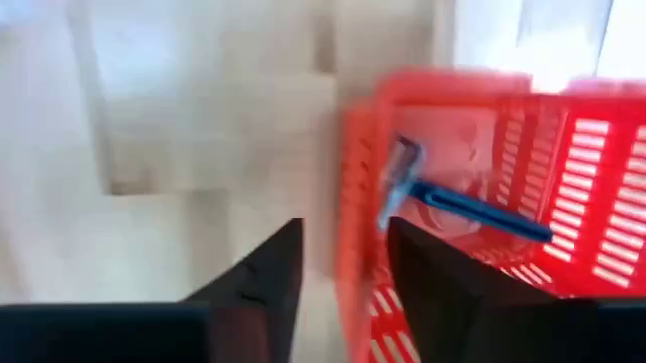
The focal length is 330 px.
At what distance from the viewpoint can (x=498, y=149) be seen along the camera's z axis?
0.16 meters

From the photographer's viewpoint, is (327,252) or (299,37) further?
(327,252)

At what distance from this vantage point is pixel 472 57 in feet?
0.49

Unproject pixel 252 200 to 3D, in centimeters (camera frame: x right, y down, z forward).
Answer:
(-2.9, 0.8, 13.8)

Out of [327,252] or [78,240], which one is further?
[327,252]

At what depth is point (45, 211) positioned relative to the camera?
11.6cm

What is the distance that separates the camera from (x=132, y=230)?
12.7 centimetres

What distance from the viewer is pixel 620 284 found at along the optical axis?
15.0cm

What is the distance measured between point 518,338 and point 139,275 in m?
0.13

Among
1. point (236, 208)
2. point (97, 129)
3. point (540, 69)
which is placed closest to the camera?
point (97, 129)

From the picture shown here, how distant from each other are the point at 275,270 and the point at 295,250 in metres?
0.01

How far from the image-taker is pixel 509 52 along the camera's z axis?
155 mm

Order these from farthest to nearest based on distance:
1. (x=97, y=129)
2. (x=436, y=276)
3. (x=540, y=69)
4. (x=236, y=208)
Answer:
(x=540, y=69) → (x=236, y=208) → (x=97, y=129) → (x=436, y=276)

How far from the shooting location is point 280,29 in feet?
0.40

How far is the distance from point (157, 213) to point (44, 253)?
0.04 m

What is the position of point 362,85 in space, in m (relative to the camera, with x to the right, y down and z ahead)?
(0.016, -0.040, 0.138)

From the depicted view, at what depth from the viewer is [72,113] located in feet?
0.36

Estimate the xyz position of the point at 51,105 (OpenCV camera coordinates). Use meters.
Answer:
(-0.090, -0.025, 0.108)

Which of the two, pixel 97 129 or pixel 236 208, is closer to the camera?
pixel 97 129

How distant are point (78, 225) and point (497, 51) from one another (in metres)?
0.19

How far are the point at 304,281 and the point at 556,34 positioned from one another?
17.0 centimetres

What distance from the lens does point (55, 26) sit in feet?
0.34

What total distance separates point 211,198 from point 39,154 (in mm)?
58
